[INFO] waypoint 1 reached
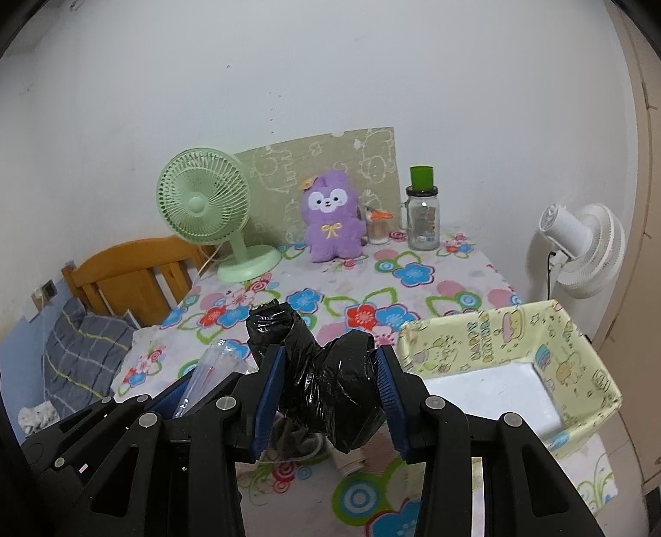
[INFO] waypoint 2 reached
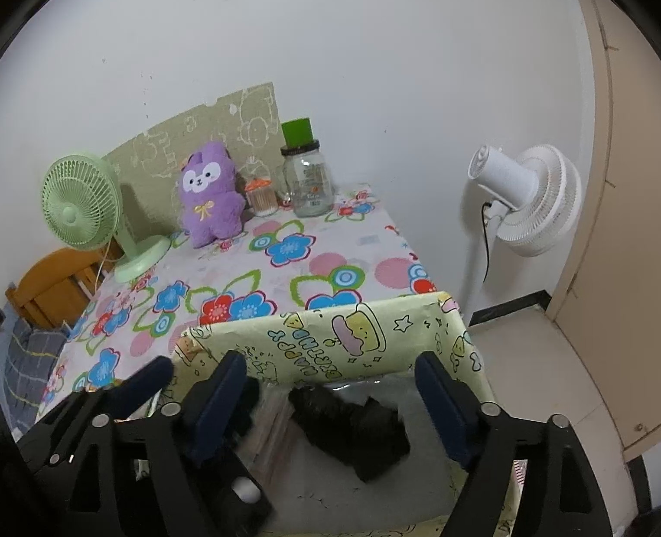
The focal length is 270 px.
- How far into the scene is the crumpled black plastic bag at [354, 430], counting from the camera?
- 17.5 cm
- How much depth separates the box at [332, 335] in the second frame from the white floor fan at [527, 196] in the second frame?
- 28.7 cm
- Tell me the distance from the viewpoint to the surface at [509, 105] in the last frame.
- 51.1 cm
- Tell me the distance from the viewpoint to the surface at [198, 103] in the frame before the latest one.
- 57.1 cm
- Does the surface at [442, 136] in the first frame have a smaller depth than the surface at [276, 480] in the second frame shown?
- no
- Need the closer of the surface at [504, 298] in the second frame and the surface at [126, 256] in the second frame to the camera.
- the surface at [126, 256] in the second frame
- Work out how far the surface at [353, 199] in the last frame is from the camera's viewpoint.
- 54.9 cm
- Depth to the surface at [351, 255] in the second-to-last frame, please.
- 61.0 cm
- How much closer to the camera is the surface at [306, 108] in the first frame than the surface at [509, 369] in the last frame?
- 28.4 cm
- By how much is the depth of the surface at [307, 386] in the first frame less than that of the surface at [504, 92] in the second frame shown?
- 37.3 cm
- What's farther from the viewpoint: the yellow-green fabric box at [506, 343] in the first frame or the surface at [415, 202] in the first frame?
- the surface at [415, 202] in the first frame
